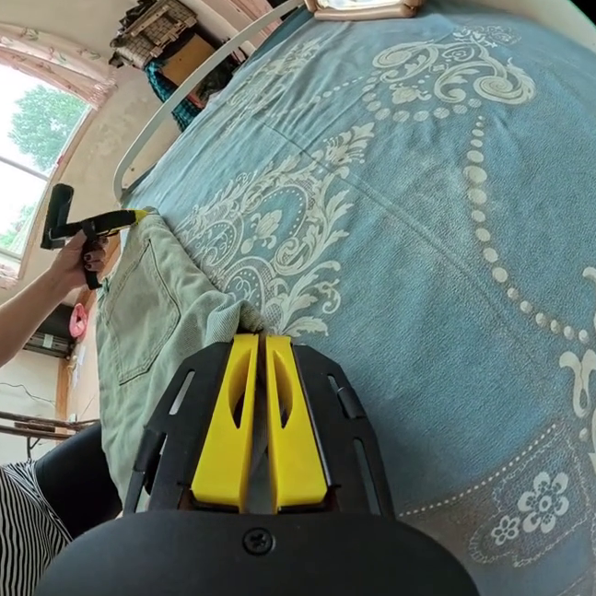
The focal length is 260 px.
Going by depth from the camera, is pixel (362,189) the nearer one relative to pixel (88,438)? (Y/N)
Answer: Y
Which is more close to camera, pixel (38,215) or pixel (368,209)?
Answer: Pixel (368,209)
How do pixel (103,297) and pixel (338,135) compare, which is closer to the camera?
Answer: Pixel (338,135)
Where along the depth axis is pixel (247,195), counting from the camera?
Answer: 327mm
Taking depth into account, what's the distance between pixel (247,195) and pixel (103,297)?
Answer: 350mm
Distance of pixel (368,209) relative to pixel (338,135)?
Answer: 126mm
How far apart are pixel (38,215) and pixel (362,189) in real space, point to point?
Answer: 3514mm
